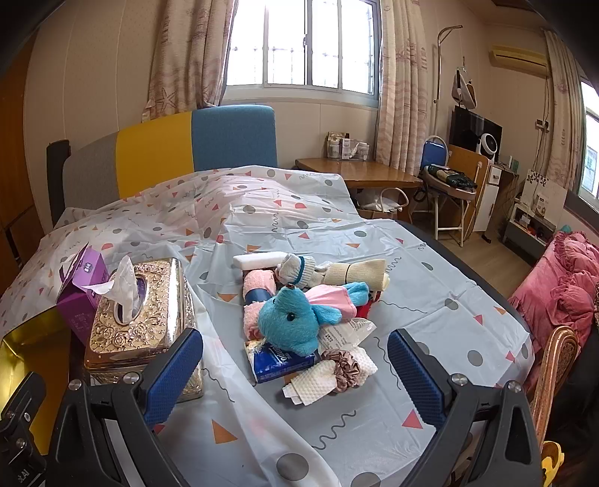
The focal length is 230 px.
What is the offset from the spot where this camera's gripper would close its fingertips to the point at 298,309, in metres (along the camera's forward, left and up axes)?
(0.110, -0.003, -0.014)

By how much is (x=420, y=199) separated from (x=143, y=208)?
176.9 cm

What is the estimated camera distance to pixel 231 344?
295mm

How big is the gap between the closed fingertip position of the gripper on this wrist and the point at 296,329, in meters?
0.111

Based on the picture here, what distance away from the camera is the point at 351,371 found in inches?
8.84

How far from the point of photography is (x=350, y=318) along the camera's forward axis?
27.5 cm

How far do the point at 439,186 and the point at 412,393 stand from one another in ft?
5.449

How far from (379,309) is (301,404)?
0.657 feet

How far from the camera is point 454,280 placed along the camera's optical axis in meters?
0.402

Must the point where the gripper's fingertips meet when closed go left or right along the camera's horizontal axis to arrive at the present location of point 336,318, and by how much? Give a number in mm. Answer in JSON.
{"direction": "right", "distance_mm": 45}

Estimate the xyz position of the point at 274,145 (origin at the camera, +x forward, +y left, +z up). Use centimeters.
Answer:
(95.8, 9.1, 53.2)

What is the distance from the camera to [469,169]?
1.412m

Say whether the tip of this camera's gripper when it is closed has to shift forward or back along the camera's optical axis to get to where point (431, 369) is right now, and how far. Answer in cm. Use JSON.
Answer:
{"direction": "back", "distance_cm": 5.8}

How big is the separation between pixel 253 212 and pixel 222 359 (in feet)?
1.191

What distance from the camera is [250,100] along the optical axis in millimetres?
1043

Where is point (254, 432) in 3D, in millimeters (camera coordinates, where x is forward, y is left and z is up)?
(184, 40, -174)

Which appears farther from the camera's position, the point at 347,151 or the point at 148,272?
the point at 347,151

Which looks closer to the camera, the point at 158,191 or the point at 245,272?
the point at 245,272

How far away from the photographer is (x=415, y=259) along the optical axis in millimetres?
464

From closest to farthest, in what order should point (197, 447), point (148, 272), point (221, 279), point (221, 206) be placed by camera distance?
1. point (197, 447)
2. point (148, 272)
3. point (221, 279)
4. point (221, 206)

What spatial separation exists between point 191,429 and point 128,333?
0.125 m

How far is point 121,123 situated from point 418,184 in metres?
1.627

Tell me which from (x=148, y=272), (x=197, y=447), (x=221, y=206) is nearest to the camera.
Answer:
(x=197, y=447)

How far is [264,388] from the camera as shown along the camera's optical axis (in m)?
0.241

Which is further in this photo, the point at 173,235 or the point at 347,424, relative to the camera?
the point at 173,235

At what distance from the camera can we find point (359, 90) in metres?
1.258

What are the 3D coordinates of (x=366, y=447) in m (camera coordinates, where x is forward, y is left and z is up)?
(0.174, -0.076, -0.194)
